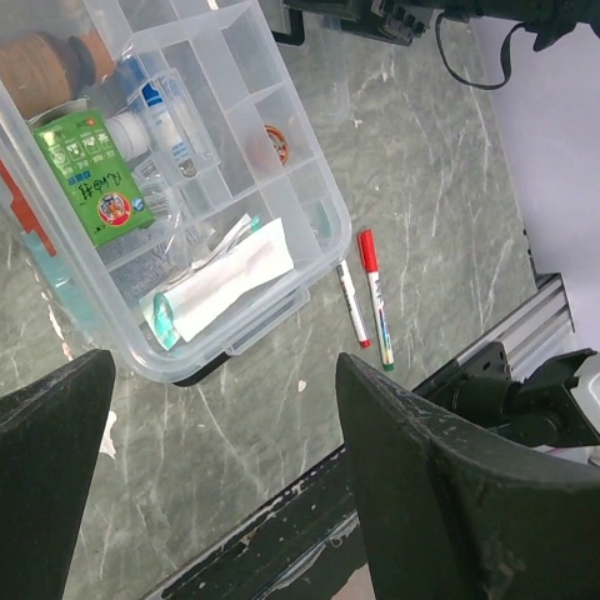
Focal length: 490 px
the white tube located at (x=171, y=115) separation from fingertips (inches): 5.9
forward reach from the jaw tips to the white sachet located at (x=225, y=275) (inches): 3.7
